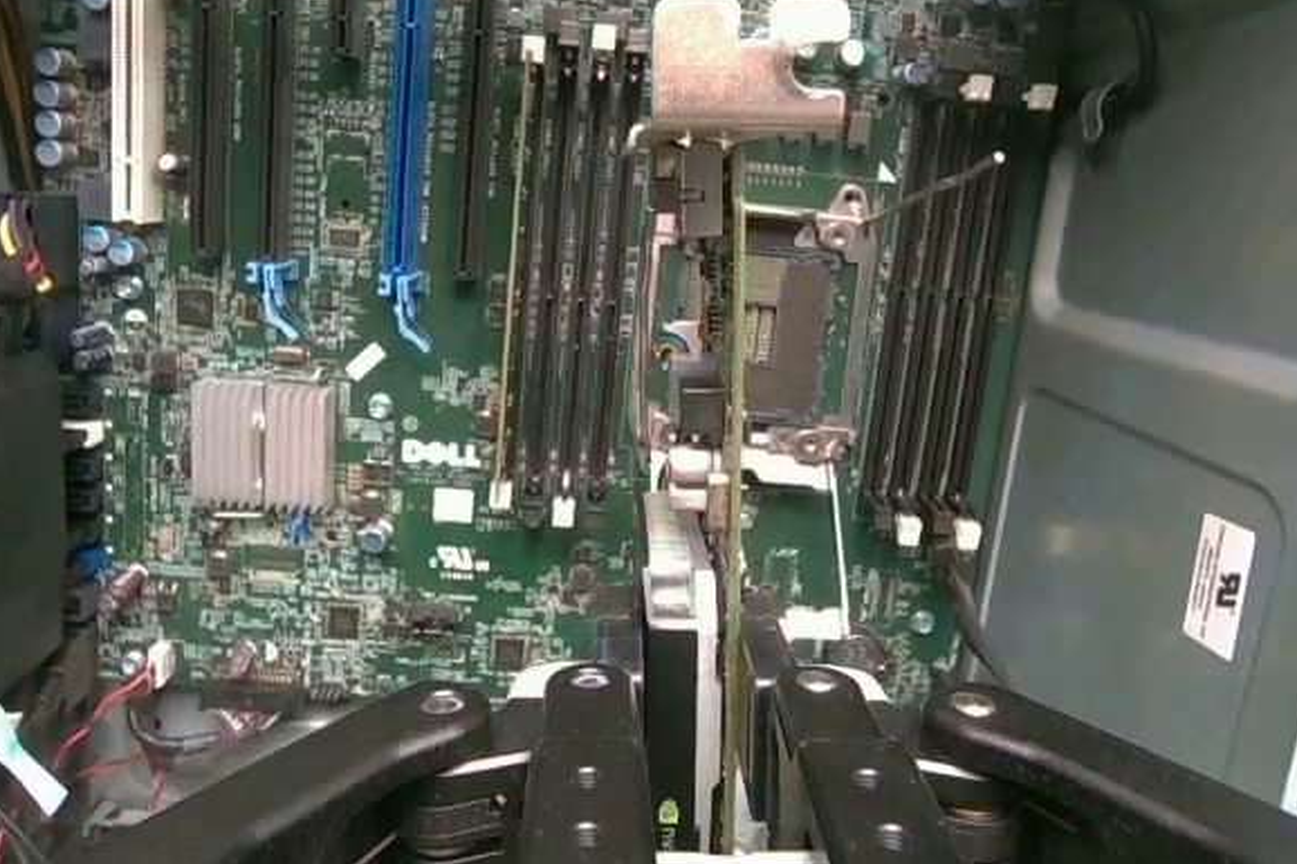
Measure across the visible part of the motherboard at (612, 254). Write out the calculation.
True size ≈ 30.5 cm
Opposite edges: (86, 252), (1028, 257)
Apparent size = √((1028 - 86)² + (257 - 252)²) = 942 px
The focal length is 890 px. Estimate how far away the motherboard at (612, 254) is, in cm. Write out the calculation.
Distance = focal length · true size / apparent size = 890 · 30.5 / 942 = 28.8 cm
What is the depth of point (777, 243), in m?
0.288
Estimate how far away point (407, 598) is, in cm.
30.6
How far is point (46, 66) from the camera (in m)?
0.264
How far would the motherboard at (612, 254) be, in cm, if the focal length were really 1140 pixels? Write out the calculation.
Distance = focal length · true size / apparent size = 1140 · 30.5 / 942 = 36.9 cm
